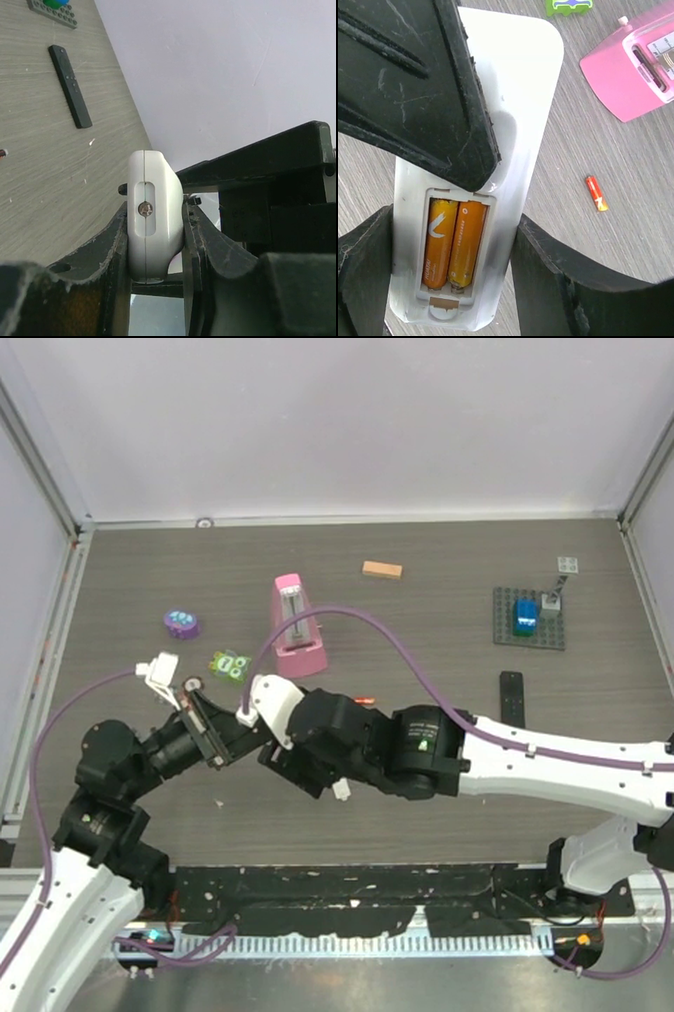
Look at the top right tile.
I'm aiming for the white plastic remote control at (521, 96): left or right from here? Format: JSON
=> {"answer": "right"}
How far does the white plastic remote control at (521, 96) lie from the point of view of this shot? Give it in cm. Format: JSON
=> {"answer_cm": 9.9}
